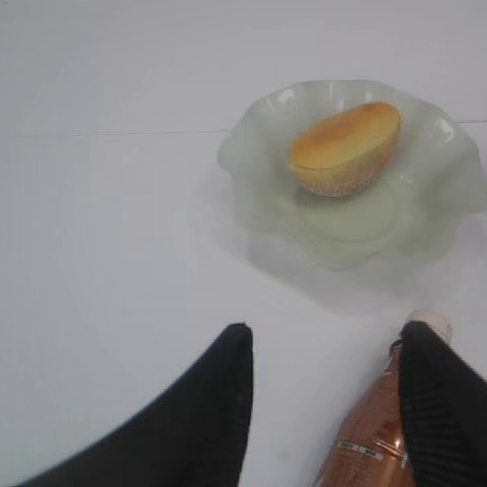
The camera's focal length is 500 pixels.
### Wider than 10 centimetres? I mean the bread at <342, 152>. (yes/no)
No

